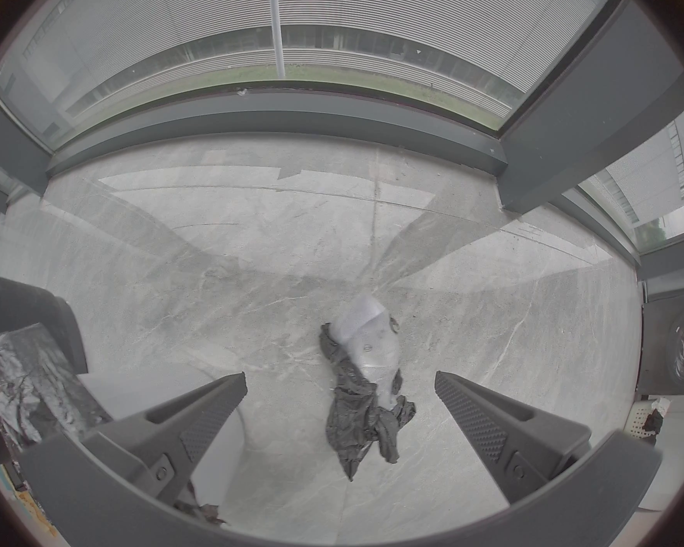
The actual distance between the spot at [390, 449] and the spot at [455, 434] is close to 172 mm.
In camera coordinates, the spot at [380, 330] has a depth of 175 mm.
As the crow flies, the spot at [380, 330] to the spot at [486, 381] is 249 mm.
